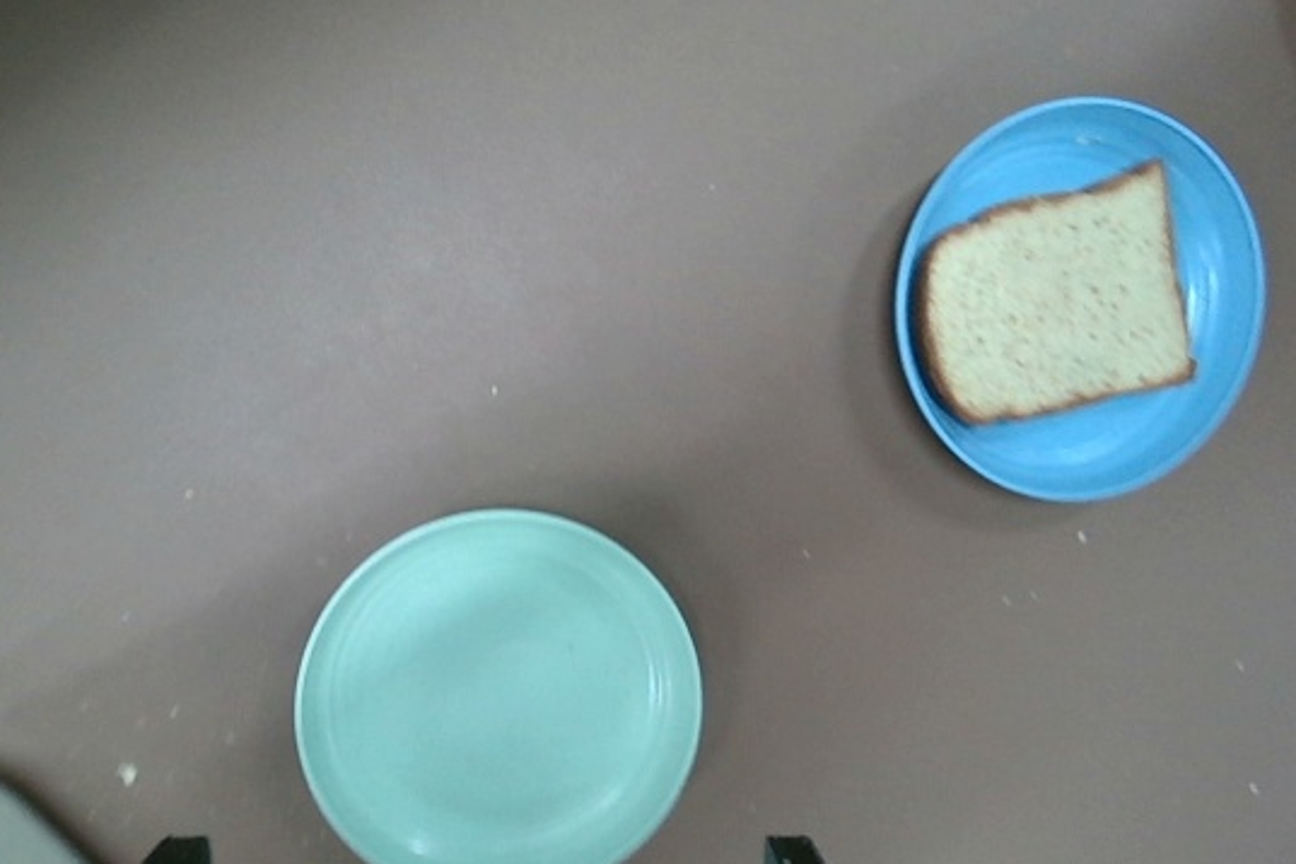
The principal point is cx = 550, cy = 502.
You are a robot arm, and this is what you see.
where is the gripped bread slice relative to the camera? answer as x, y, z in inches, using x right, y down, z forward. 9.9, -3.8, 18.4
